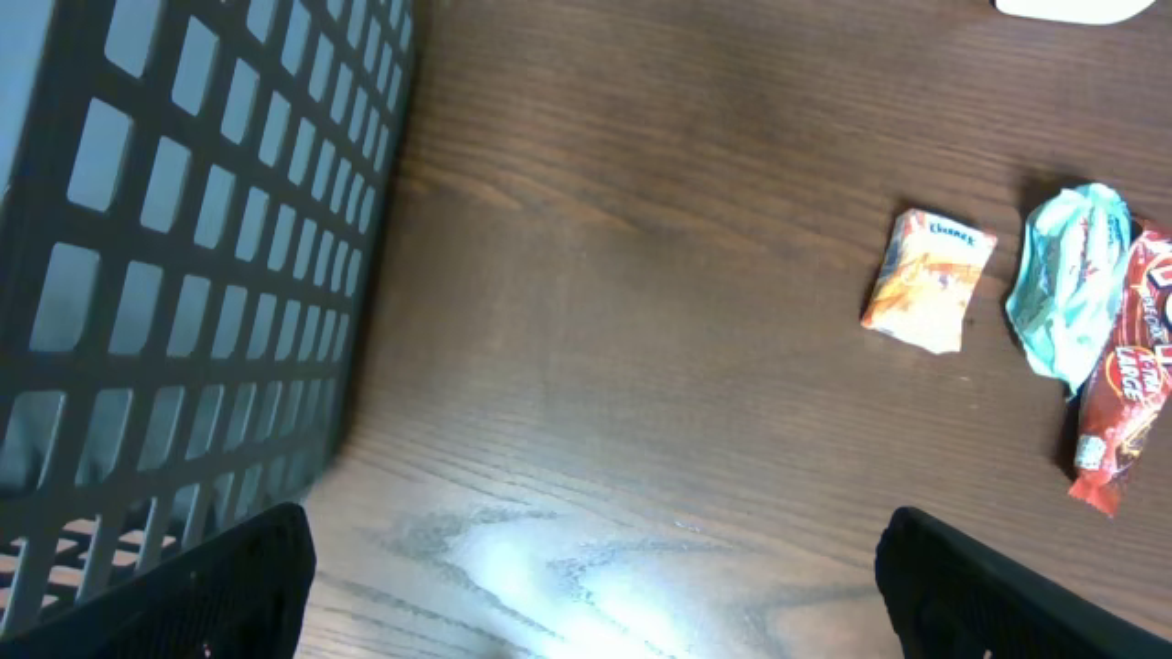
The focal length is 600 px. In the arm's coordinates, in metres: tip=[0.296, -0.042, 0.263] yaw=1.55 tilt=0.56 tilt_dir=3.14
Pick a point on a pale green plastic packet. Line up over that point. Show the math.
Pale green plastic packet: at (1068, 291)
Spot straight below the gripper: (592, 433)
Offset right in the picture ≈ 0.263 m
Offset up in the picture ≈ 0.082 m
Picture right, in the arm's axes = (cos(yaw), sin(yaw)) = (cos(1.55), sin(1.55)) = (0.021, 1.000)
Picture up, in the arm's axes = (-sin(yaw), cos(yaw)) = (-1.000, 0.021)
Move = offset right * picture right + offset up * picture up = 0.263 * (0.021, 1.000) + 0.082 * (-1.000, 0.021) = (-0.076, 0.265) m
Target = tip + move = (0.296, -0.042) + (-0.076, 0.265) = (0.220, 0.223) m
Distance to move = sqrt((-0.076)^2 + 0.265^2) = 0.276 m
Lined up to begin with (within 0.02 m)? 0.276 >= 0.02, so no
